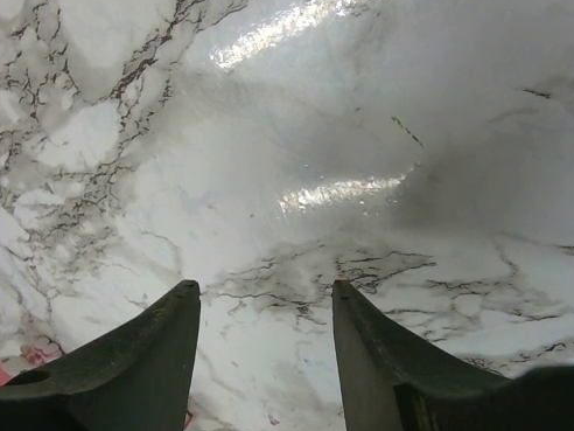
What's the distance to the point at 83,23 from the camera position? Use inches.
7.3 inches
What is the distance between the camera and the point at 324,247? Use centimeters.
18.3 centimeters
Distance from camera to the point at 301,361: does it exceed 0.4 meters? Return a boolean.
false
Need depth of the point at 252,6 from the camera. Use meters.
0.150 meters
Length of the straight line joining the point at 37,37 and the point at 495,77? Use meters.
0.188 meters
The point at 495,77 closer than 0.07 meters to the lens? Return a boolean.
false
